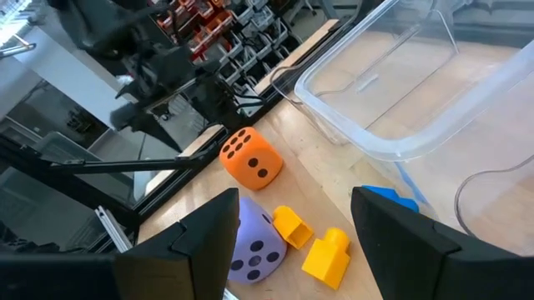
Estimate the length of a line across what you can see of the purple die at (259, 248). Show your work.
True span: about 8.8 cm
Opposite edges: (254, 282), (265, 211)
Span in pixels = sqrt((265 - 254)^2 + (282 - 211)^2) = 72 px
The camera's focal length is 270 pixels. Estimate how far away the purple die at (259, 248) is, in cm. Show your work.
Depth = focal length * true span / span in pixels = 270 * 8.8 / 72 = 33.0 cm
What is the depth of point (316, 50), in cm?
62.9
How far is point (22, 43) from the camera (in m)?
3.995
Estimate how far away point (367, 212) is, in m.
0.090
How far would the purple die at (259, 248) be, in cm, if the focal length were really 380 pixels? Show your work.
Depth = focal length * true span / span in pixels = 380 * 8.8 / 72 = 46.4 cm
